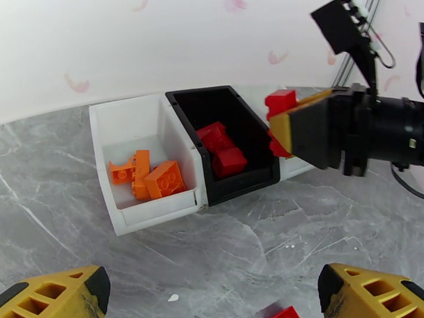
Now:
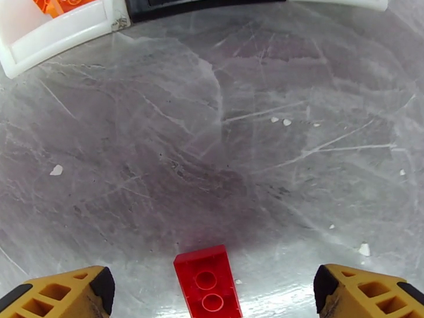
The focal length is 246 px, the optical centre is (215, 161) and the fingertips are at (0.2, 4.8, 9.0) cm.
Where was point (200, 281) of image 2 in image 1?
out of view
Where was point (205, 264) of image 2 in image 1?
[285, 315]
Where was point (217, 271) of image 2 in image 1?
[292, 316]
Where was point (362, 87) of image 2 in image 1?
[322, 215]
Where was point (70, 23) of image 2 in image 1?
[172, 204]
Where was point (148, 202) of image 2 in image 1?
[241, 301]
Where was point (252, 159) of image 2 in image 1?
[283, 267]
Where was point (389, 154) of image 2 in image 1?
[345, 242]
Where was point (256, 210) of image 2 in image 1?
[292, 289]
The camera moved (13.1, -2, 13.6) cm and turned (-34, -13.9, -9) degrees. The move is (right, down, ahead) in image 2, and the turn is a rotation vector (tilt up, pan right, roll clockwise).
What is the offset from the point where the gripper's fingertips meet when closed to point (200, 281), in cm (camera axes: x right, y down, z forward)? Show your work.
In image 1: out of view, so can't triangulate
Estimated depth ~ 13.3 cm
Right of the camera ~ -0.9 cm
Down from the camera ~ 7.1 cm
Offset = (right, down, depth) - fingertips = (-0.9, 7.1, 13.3) - (0.2, 4.8, 9.0) = (-1.1, 2.3, 4.3) cm
Is that point where the fingertips would close? no
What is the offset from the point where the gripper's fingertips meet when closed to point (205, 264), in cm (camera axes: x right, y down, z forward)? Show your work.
In image 1: (285, 315)
Lens distortion: small
With the camera's turn undone = (285, 315) rotated by (34, 13.9, 9) degrees = (325, 170)
Disparity in x = 325 - 205 = 120 px
Pixels from centre = 325 - 215 = 110 px
Depth = (focal length * move right - pixels from centre * move ahead) / disparity = (246 * 13.1 - 110 * 13.6) / 120 = (3222.6 - 1496) / 120 = 1726.6 / 120 = 14.4 cm
Right of the camera ~ -0.6 cm
Down from the camera ~ 6.4 cm
Offset = (right, down, depth) - fingertips = (-0.6, 6.4, 14.4) - (0.2, 4.8, 9.0) = (-0.8, 1.6, 5.4) cm
Is that point where the fingertips would close? no
